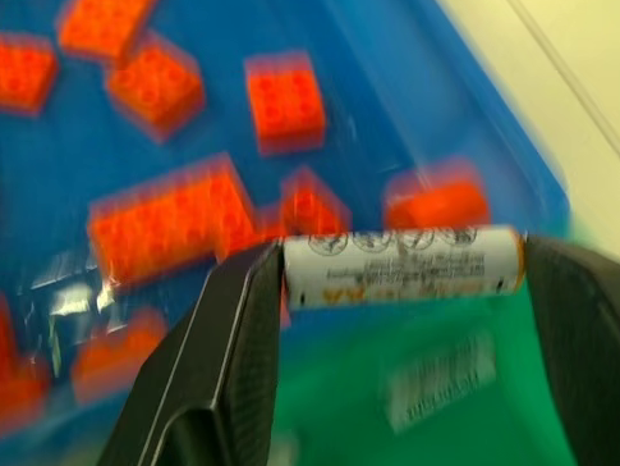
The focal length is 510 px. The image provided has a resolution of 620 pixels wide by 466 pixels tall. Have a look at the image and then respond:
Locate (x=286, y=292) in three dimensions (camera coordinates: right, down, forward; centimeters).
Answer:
(-0.4, 1.2, 10.0)

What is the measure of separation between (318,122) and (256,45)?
0.06 m

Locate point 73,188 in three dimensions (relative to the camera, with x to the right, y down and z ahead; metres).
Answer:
(-0.101, -0.019, 0.217)

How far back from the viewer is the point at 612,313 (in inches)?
2.65

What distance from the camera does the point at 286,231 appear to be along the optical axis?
0.21 meters

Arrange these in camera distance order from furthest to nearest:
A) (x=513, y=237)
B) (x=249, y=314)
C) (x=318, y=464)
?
1. (x=318, y=464)
2. (x=513, y=237)
3. (x=249, y=314)

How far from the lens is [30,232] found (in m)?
0.21

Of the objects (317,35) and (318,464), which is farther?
(317,35)

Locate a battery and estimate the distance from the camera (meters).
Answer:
(403, 265), 0.099 meters

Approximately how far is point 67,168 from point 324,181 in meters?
0.11

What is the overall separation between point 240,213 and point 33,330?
0.290 feet

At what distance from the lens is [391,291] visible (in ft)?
0.33

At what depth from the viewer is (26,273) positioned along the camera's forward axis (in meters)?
0.20

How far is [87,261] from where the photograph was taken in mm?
203

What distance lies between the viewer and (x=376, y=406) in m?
0.18

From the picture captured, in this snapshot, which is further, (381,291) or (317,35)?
(317,35)

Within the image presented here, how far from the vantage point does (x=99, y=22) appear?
0.818ft

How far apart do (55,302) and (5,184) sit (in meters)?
0.06
